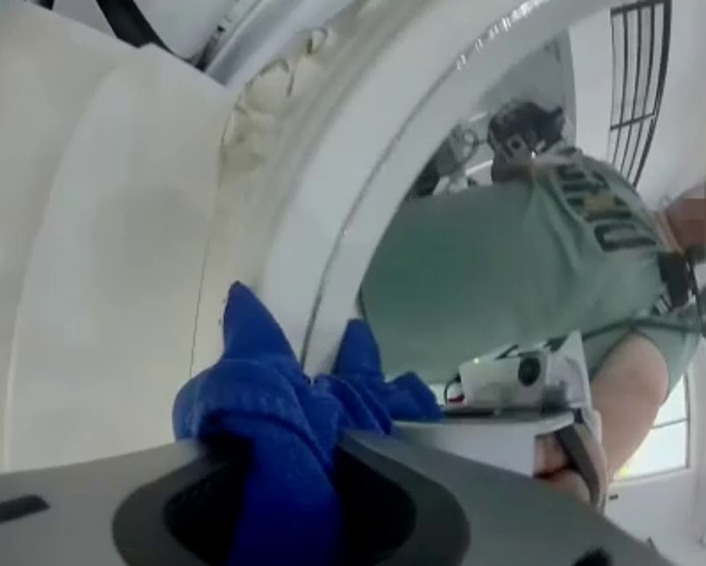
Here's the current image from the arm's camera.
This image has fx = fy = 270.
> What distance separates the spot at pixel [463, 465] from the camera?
Around 71 mm.
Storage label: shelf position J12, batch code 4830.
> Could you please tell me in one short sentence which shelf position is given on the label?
The shelf position on the label is J12.
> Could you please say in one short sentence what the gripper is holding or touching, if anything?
The gripper is holding a blue piece of fabric.
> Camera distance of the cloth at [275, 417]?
Roughly 79 mm from the viewpoint.
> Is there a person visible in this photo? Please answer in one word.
Yes
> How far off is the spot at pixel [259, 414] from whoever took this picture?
Estimated at 78 mm.
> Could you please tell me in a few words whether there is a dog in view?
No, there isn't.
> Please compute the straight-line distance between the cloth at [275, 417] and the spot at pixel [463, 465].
Around 61 mm, point to point.
